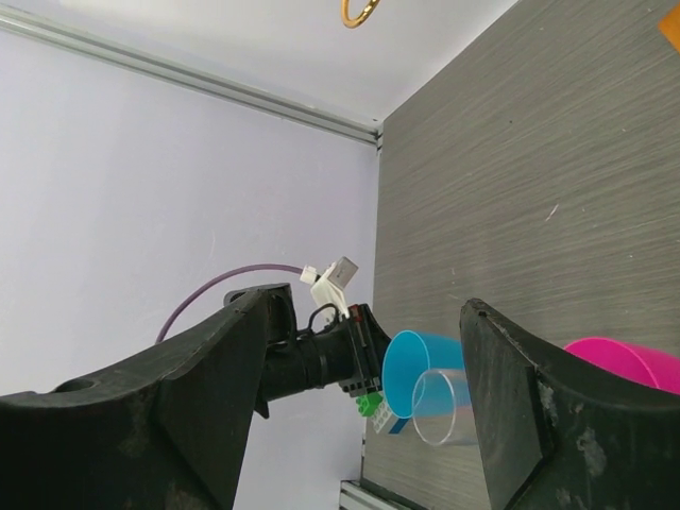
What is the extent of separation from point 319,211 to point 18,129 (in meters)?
0.526

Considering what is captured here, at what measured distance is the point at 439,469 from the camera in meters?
0.624

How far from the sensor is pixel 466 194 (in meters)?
0.670

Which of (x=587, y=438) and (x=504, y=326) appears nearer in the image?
(x=587, y=438)

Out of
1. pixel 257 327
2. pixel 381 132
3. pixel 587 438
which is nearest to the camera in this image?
pixel 587 438

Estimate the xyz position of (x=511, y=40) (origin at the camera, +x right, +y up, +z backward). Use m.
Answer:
(0.245, 0.305, -0.636)

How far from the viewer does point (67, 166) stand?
78.9 centimetres

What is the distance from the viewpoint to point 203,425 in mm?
96

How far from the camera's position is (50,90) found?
80.3 centimetres

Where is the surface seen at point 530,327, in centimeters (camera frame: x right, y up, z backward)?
(22.2, -8.5, -51.8)

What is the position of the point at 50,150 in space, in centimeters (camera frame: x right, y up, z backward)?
(-47.4, 17.2, -78.4)

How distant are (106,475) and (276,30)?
816 mm

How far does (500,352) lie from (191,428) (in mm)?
66

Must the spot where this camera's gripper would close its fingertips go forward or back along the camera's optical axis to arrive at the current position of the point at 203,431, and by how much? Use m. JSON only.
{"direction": "back", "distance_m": 0.054}

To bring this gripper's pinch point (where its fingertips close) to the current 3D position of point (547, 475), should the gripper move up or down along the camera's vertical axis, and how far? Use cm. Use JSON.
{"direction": "down", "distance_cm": 2.0}

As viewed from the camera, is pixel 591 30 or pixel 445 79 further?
pixel 445 79

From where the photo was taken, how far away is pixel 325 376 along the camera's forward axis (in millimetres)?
499

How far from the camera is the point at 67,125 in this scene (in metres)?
0.801

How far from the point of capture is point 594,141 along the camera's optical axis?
0.479 metres

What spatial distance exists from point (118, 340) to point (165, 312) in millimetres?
82

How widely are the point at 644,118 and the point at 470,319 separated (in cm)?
42.6

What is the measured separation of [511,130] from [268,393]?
1.485ft

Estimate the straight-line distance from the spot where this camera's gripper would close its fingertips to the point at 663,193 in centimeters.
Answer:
39.1

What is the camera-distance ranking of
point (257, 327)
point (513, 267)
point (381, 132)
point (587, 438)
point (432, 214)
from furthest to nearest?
point (381, 132), point (432, 214), point (513, 267), point (257, 327), point (587, 438)

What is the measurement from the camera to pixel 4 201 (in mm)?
743

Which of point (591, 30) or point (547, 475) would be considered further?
point (591, 30)

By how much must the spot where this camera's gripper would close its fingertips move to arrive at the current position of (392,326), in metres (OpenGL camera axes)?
(0.087, -0.109, -0.654)
